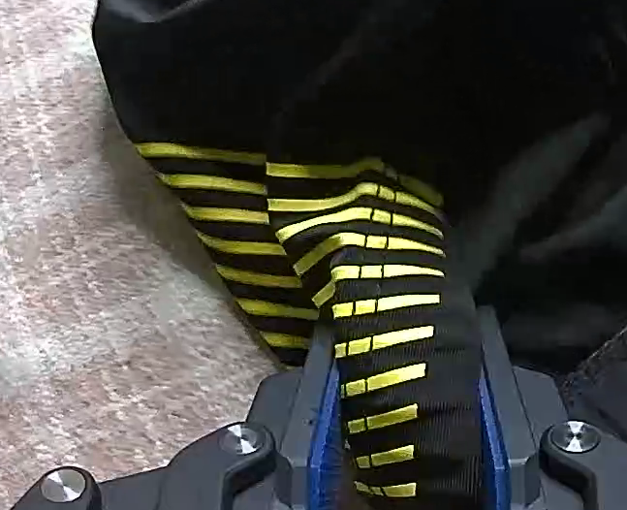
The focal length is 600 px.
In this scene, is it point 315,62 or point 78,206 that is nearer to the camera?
point 315,62

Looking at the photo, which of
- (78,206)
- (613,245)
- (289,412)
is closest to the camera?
(289,412)

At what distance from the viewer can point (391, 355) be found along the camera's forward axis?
0.357 ft

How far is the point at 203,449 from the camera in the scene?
82 mm

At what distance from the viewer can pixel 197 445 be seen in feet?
0.272

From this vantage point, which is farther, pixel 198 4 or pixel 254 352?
pixel 254 352

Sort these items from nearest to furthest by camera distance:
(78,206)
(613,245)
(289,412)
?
(289,412), (613,245), (78,206)

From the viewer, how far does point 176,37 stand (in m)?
0.120

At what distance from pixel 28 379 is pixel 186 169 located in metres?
0.078

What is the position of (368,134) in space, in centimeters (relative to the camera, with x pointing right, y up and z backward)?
(1.1, 2.5, -12.2)

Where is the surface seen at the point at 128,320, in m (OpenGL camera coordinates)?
(-0.050, -0.018, -0.156)

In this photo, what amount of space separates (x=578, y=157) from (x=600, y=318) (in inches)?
1.50

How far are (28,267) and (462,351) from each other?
123 mm

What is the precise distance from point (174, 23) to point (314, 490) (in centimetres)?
9.4

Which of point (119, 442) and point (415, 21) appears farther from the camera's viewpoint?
point (119, 442)

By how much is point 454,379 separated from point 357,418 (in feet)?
0.065

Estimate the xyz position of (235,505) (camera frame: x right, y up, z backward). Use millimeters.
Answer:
(-11, -34, -77)

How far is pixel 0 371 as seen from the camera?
0.155m

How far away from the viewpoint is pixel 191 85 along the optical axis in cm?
12.6

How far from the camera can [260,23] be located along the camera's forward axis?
0.114 metres

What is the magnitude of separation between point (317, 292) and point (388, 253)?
0.017 meters

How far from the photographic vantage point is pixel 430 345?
108mm

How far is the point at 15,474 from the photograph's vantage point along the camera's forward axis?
14.8 cm
